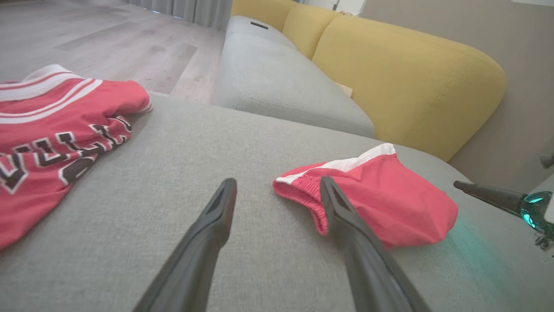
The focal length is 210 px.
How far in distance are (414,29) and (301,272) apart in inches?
58.06

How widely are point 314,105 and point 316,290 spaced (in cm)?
60.0

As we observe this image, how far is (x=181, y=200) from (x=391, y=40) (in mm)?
1056

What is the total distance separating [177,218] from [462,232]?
0.429 m

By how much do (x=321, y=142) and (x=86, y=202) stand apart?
0.353 m

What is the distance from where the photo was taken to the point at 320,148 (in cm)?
39.0

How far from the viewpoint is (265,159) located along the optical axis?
0.308m

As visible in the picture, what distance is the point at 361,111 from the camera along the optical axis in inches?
33.33

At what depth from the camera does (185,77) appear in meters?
1.431

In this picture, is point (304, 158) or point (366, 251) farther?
point (304, 158)

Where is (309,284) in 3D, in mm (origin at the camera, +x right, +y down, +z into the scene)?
(30, 111, 194)

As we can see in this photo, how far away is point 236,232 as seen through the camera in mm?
207

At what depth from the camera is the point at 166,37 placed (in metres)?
2.054

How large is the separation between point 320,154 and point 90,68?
1453 millimetres

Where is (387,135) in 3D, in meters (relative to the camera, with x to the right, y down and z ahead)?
(0.422, -0.113, 0.804)

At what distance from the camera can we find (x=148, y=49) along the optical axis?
164.3 centimetres

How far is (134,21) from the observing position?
216.9 centimetres

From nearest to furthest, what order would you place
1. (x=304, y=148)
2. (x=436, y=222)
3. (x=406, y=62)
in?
(x=436, y=222)
(x=304, y=148)
(x=406, y=62)

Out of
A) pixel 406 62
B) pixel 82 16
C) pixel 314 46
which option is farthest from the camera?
pixel 82 16

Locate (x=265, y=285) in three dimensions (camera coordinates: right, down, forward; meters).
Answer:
(-0.010, 0.104, 0.181)

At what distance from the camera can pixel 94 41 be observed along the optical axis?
1.436 metres

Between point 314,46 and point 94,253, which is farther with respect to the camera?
point 314,46
